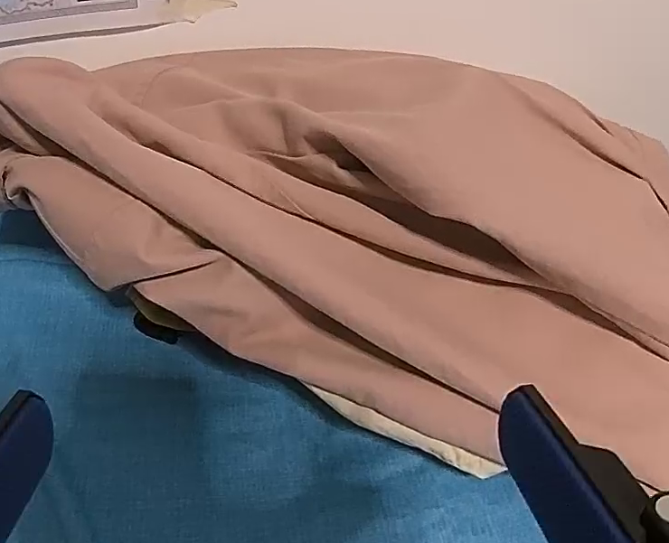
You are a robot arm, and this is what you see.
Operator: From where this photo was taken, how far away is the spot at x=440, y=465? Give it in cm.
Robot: Roughly 25.2 cm.
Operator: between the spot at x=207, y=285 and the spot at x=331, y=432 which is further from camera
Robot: The spot at x=331, y=432 is further.
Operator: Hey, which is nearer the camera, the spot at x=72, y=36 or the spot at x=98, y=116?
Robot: The spot at x=98, y=116 is closest.
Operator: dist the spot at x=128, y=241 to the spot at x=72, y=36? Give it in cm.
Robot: 19.7 cm or so.
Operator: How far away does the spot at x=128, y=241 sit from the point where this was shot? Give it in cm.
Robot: I'd estimate 21.5 cm.
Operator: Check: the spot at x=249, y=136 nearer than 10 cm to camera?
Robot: No
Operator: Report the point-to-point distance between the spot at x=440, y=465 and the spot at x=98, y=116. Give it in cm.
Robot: About 22.2 cm apart.
